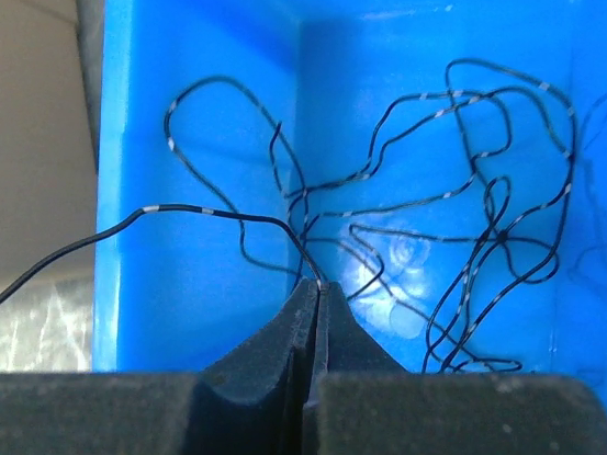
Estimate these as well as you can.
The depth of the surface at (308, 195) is twenty-four centimetres.
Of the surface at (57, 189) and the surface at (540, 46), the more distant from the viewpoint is the surface at (57, 189).
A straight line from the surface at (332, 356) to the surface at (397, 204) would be fourteen centimetres long.
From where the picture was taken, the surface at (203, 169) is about eighteen centimetres away.
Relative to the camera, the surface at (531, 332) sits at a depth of nineteen centimetres.
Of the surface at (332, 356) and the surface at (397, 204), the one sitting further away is the surface at (397, 204).
